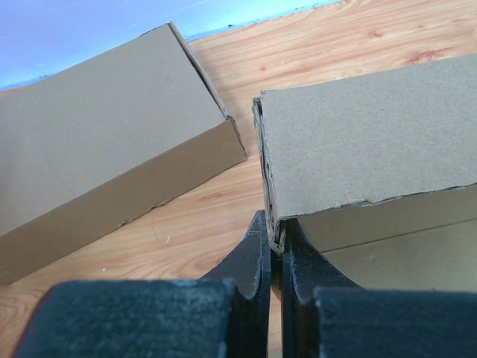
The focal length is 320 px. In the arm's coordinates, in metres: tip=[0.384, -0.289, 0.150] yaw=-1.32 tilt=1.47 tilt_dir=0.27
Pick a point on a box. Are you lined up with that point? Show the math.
Box: pixel (426, 156)
Going straight down, the gripper lands at: (276, 219)
Error right in the image ~ 0.058 m
Error up in the image ~ 0.001 m
Image right, in the arm's axes = (cos(yaw), sin(yaw)) = (cos(-1.32), sin(-1.32)) = (0.248, -0.969)
Image up, in the arm's axes = (-sin(yaw), cos(yaw)) = (0.969, 0.248)
Move = error right * image right + error up * image up = 0.058 * (0.248, -0.969) + 0.001 * (0.969, 0.248) = (0.015, -0.056) m
New position = tip + move = (0.384, -0.289) + (0.015, -0.056) = (0.399, -0.345) m
Length of the move = sqrt(0.015**2 + (-0.056)**2) = 0.058 m
Lined up (within 0.02 m)? 0.058 >= 0.02, so no
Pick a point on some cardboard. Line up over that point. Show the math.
Cardboard: pixel (84, 149)
Going straight down, the gripper lands at: (276, 219)
Error right in the image ~ -0.190 m
Error up in the image ~ 0.116 m
Image right, in the arm's axes = (cos(yaw), sin(yaw)) = (cos(-1.32), sin(-1.32)) = (0.248, -0.969)
Image up, in the arm's axes = (-sin(yaw), cos(yaw)) = (0.969, 0.248)
Move = error right * image right + error up * image up = -0.190 * (0.248, -0.969) + 0.116 * (0.969, 0.248) = (0.065, 0.213) m
New position = tip + move = (0.384, -0.289) + (0.065, 0.213) = (0.449, -0.076) m
Length of the move = sqrt(0.065**2 + 0.213**2) = 0.223 m
Lined up before the move (within 0.02 m)? 0.223 >= 0.02, so no
